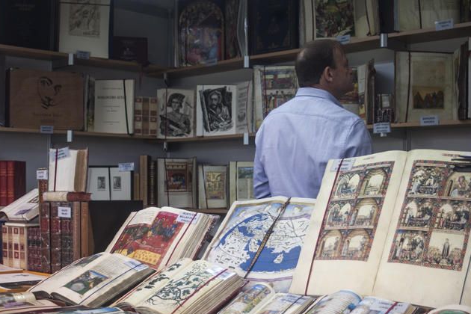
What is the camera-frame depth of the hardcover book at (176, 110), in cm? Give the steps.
Edges: (176, 88), (176, 138)
Actual size across the line of sight ≈ 38.0 cm
Apparent size = 138 - 88 = 50 px
Focal length ≈ 640 px
Distance = focal length · actual size / apparent size = 640 · 38.0 / 50 = 486.4 cm
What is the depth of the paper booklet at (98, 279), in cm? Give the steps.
Edges: (27, 291), (154, 271)
Actual size across the line of sight ≈ 33.5 cm
Apparent size = √((154 - 27)² + (291 - 271)²) = 129 px
Distance = focal length · actual size / apparent size = 640 · 33.5 / 129 = 166.2 cm
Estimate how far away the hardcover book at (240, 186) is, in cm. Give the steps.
Edges: (240, 161), (241, 200)
Actual size across the line of sight ≈ 28.5 cm
Apparent size = √((241 - 240)² + (200 - 161)²) = 39 px
Distance = focal length · actual size / apparent size = 640 · 28.5 / 39 = 467.7 cm
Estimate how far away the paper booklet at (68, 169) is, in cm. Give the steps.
Edges: (67, 147), (67, 192)
Actual size across the line of sight ≈ 16.2 cm
Apparent size = 192 - 147 = 45 px
Distance = focal length · actual size / apparent size = 640 · 16.2 / 45 = 230.4 cm
